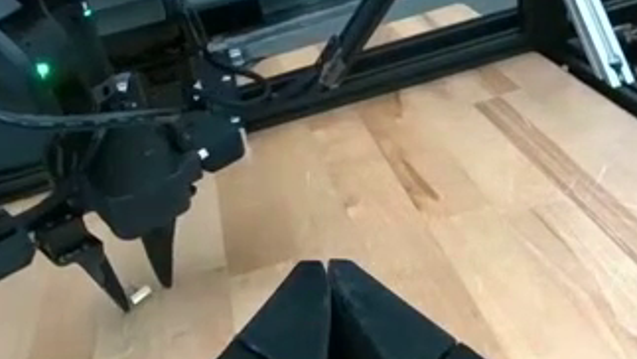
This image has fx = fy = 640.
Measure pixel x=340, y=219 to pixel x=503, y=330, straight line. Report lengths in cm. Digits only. 15.1
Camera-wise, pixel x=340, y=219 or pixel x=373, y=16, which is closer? pixel x=340, y=219
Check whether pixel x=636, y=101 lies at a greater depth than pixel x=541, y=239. Yes
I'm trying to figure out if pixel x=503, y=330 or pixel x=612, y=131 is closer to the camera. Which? pixel x=503, y=330
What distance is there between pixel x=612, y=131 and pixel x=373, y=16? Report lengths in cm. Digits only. 22.3
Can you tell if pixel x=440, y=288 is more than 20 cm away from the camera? Yes
